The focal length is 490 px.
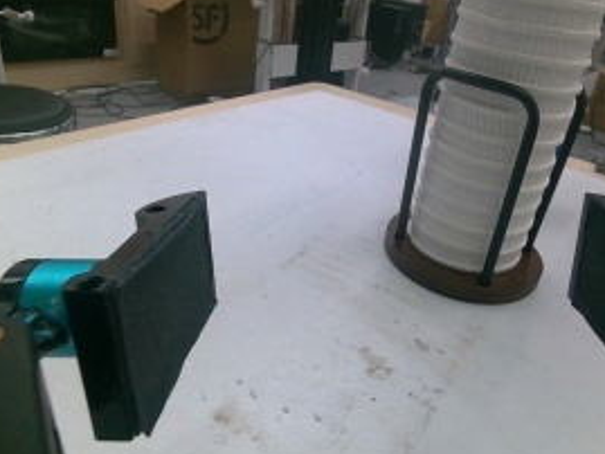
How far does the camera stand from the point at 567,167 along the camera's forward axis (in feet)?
1.749

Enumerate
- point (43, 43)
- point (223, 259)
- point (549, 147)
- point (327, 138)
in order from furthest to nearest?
point (43, 43)
point (327, 138)
point (223, 259)
point (549, 147)

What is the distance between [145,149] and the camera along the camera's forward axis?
44.1 centimetres

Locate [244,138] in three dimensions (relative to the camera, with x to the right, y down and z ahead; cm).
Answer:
(-5.6, -8.8, 48.9)

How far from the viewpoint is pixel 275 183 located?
0.407 metres

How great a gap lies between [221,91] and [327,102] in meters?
2.161

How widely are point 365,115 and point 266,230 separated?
32.2cm

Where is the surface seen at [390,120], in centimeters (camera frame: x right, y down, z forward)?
(11.1, -13.4, 60.3)

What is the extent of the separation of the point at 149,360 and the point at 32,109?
47.52 inches

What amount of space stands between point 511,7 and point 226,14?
8.189 feet

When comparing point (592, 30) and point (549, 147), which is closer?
point (592, 30)

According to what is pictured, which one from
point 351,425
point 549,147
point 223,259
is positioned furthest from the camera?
point 223,259

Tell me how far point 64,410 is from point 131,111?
238.3cm

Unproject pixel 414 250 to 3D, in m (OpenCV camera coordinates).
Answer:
(0.074, 0.015, 0.313)

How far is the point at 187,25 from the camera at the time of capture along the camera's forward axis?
2394mm

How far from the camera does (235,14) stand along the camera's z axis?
8.242 ft

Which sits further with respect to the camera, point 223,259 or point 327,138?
point 327,138

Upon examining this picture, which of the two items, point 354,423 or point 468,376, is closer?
point 354,423

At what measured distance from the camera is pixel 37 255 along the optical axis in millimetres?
293

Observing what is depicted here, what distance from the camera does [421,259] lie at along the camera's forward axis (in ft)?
1.003

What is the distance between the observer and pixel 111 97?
2.532 metres

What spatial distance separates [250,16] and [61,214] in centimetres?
248.8

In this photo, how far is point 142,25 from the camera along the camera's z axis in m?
2.701
